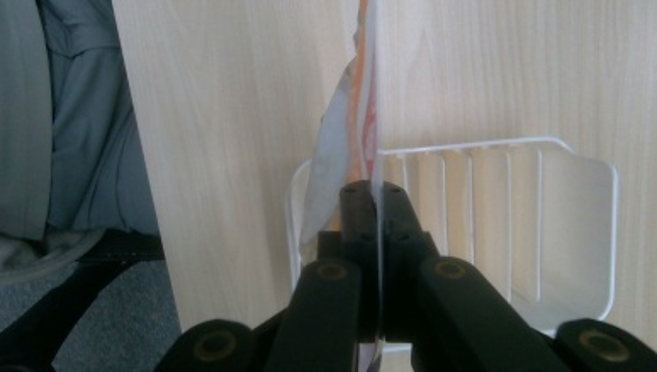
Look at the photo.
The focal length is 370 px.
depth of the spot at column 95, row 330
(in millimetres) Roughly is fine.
946
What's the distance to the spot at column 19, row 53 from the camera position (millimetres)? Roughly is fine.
328
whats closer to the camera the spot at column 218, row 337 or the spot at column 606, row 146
spot at column 218, row 337
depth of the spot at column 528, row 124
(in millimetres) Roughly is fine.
339
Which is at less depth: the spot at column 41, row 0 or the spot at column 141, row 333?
spot at column 41, row 0
